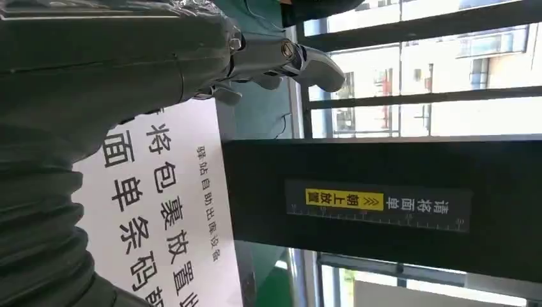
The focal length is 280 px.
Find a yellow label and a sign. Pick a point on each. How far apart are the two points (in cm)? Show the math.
Yellow label: at (365, 201), depth ~ 27.4 cm
Sign: at (431, 208), depth ~ 25.0 cm
Offset across the image ~ 5.3 cm
Depth offset = 27.4 - 25.0 = 2.4 cm
Straight-line distance = sqrt(offset across the image**2 + depth offset**2) = sqrt(5.3**2 + 2.4**2) = 5.8 cm
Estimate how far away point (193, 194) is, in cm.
28.5
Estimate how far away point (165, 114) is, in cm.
24.8
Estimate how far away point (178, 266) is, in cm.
26.6
